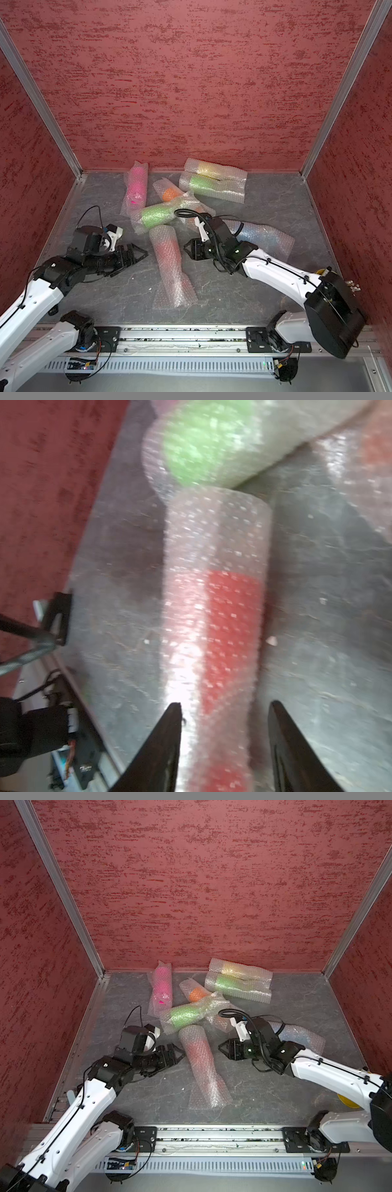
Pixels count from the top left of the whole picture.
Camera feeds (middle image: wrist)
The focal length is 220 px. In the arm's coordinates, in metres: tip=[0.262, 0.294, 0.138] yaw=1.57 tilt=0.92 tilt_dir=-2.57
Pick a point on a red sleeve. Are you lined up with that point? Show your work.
Red sleeve: pixel (218, 610)
Going straight down, the gripper lands at: (304, 688)
Error right in the image: about -0.043 m
Error up in the image: about 0.057 m
Image right, in the arm's axes = (cos(yaw), sin(yaw)) = (cos(1.57), sin(1.57)) = (0.001, 1.000)
Image up, in the arm's axes = (-sin(yaw), cos(yaw)) = (-1.000, 0.001)
Move = error right * image right + error up * image up = -0.043 * (0.001, 1.000) + 0.057 * (-1.000, 0.001) = (-0.057, -0.043) m
Target = tip + move = (0.262, 0.294) + (-0.057, -0.043) = (0.205, 0.251) m
Distance to move = sqrt((-0.057)^2 + (-0.043)^2) = 0.071 m
Lined up (within 0.02 m)? 0.071 >= 0.02, so no
